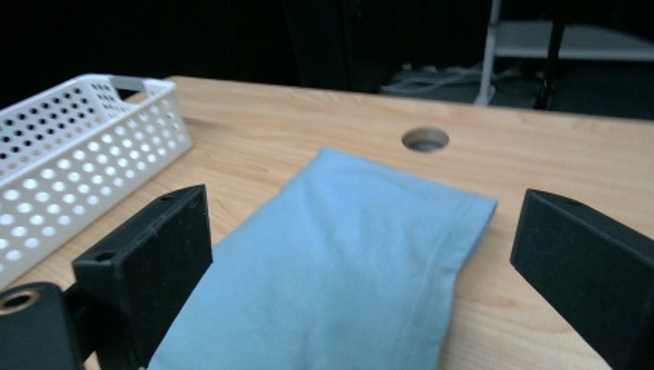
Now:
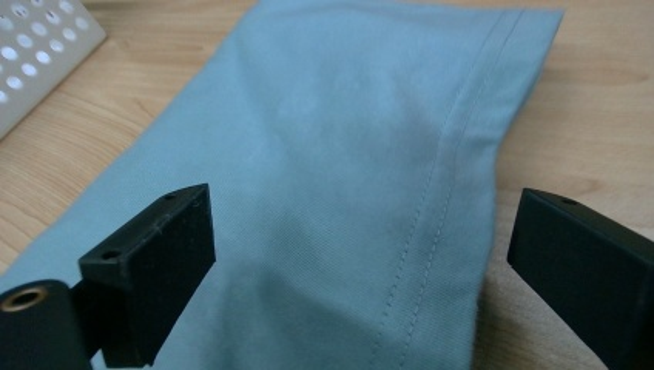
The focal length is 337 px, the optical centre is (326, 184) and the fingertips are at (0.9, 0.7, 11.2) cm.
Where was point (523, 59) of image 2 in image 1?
[472, 227]
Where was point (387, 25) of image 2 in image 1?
[401, 193]
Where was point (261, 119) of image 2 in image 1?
[323, 236]
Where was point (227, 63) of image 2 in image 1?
[297, 194]
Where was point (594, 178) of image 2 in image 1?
[512, 298]
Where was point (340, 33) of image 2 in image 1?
[373, 191]
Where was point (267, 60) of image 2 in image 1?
[327, 199]
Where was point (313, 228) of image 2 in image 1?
[357, 304]
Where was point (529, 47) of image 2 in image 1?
[476, 220]
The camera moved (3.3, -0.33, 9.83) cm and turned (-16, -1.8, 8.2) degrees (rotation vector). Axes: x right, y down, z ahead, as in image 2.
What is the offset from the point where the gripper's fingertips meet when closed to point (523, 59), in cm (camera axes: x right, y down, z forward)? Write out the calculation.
Match in image 1: (472, 227)
Lens distortion: small
Without the rotation = (472, 227) rotated by (16, 1.8, -8.2) degrees = (485, 110)
Shift in y = 110 - 59 = 51 px
Pixels from centre = 110 - 184 = -74 px
Depth = (focal length × move down - pixels from centre × move ahead) / shift = (337 × (-0.33) - (-74) × 9.83) / 51 = (-111.21 - (-727.42)) / 51 = 616.21 / 51 = 12.1 cm
Right of the camera ≈ 7.2 cm
Down from the camera ≈ -4.6 cm
Offset = (right, down, depth) - fingertips = (7.2, -4.6, 12.1) - (0.9, 0.7, 11.2) = (6.3, -5.3, 0.9) cm
Between the fingers? no
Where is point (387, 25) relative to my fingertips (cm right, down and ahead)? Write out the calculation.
Match in image 1: (401, 193)
Lens distortion: small
Without the rotation = (401, 193) rotated by (16, 1.8, -8.2) degrees = (409, 85)
Shift in y = 85 - 25 = 60 px
Pixels from centre = 85 - 184 = -99 px
Depth = (focal length × move down - pixels from centre × move ahead) / shift = (337 × (-0.33) - (-99) × 9.83) / 60 = (-111.21 - (-973.17)) / 60 = 861.96 / 60 = 14.4 cm
Right of the camera = (x - centre x) × depth / focal length = (387 - 326) × 14.4 / 337 = 2.6 cm
Down from the camera = (y - centre y) × depth / focal length = (25 - 184) × 14.4 / 337 = -6.8 cm
Offset = (right, down, depth) - fingertips = (2.6, -6.8, 14.4) - (0.9, 0.7, 11.2) = (1.7, -7.5, 3.2) cm
Between the fingers? no
